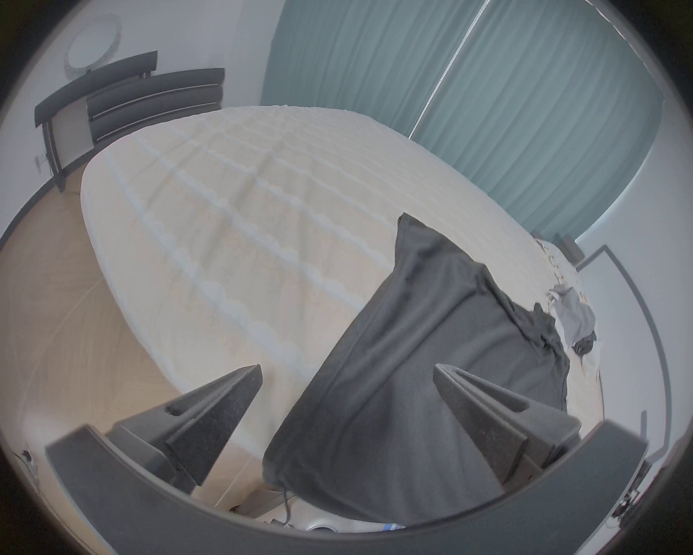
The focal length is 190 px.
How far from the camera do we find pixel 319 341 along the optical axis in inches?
5.92

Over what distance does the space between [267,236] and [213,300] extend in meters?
0.087

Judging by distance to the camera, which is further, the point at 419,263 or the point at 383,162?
the point at 383,162

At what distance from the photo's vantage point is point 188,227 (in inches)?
6.24

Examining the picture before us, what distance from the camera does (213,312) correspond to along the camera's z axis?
13.2cm

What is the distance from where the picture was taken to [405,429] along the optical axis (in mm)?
126

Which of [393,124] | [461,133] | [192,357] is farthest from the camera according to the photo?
[393,124]

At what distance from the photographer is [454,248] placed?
291 millimetres

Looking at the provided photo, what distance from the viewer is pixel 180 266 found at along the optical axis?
0.138m

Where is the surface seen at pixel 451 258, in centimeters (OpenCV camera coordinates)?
(16.9, -2.9, 27.4)

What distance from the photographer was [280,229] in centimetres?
20.0

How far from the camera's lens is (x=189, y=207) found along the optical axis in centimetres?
17.0

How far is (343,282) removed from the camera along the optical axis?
7.51 inches

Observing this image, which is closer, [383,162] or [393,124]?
[383,162]

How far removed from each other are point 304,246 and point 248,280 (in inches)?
2.77

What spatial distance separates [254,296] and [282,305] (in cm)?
2.6

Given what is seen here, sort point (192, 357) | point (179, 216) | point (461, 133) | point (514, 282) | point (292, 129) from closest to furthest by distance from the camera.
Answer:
1. point (192, 357)
2. point (179, 216)
3. point (514, 282)
4. point (292, 129)
5. point (461, 133)

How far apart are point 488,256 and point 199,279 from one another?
0.524 meters

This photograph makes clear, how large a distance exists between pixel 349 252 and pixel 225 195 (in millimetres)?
171

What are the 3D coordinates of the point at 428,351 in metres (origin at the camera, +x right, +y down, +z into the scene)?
(0.085, 0.076, 0.176)

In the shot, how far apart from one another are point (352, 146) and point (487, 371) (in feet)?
1.901

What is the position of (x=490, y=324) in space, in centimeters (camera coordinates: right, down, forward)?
(21.9, 7.1, 23.7)

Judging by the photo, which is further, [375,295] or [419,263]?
[419,263]
